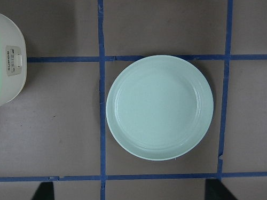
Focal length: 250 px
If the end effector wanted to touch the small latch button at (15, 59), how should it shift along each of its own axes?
156 mm left, 93 mm up, 226 mm forward
